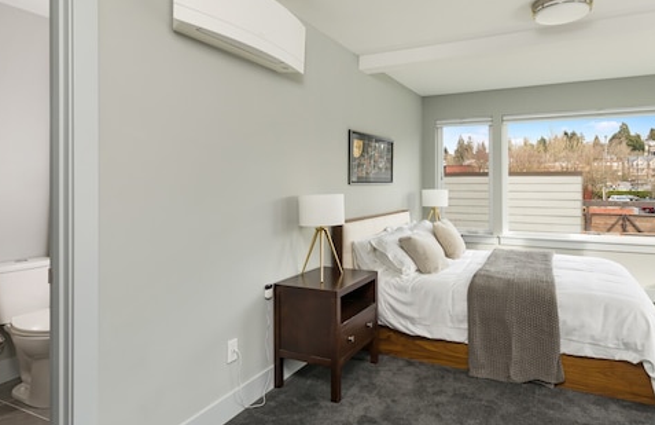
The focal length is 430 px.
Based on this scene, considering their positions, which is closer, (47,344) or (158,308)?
(158,308)

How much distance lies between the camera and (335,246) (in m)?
3.45

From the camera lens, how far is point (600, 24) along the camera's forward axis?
2990 mm

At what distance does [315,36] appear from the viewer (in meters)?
3.25

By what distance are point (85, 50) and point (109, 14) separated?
0.72ft

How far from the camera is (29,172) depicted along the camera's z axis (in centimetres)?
319

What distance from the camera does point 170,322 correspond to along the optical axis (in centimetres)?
213

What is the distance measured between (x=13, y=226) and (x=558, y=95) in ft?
17.9

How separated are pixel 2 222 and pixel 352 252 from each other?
2.48 metres

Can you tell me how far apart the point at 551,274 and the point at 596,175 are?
2.46 metres

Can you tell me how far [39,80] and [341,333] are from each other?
2.80 metres

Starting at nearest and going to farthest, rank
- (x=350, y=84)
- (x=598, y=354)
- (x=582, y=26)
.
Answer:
(x=598, y=354)
(x=582, y=26)
(x=350, y=84)

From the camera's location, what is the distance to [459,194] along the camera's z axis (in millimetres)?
5574

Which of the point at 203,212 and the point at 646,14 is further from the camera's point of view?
the point at 646,14

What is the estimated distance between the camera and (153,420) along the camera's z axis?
2.05 m

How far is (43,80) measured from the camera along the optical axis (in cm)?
320

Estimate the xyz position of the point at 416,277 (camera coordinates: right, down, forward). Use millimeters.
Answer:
(697, 498, 3265)

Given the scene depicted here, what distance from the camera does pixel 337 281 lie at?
113 inches

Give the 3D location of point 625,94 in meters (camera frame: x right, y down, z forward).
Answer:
(3.34, -1.32, 4.55)

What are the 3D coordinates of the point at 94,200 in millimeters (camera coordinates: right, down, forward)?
(-926, -51, 1761)

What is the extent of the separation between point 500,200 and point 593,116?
1.43 metres

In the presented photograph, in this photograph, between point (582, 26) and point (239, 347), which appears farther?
point (582, 26)

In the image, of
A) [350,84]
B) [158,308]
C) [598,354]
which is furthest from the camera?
[350,84]
